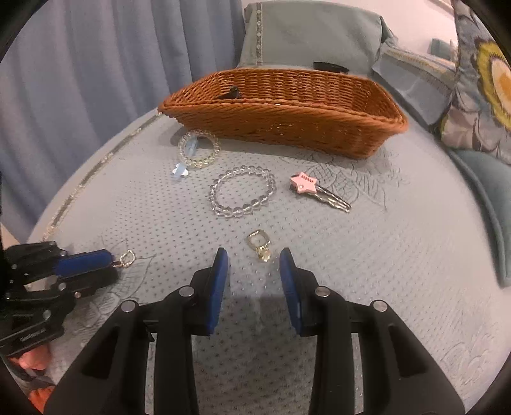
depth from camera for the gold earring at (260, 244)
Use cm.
13.7 cm
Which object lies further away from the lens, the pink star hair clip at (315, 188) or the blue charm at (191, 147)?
the blue charm
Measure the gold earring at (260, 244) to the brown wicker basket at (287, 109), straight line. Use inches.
4.5 in
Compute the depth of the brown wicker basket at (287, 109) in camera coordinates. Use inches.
6.0 in
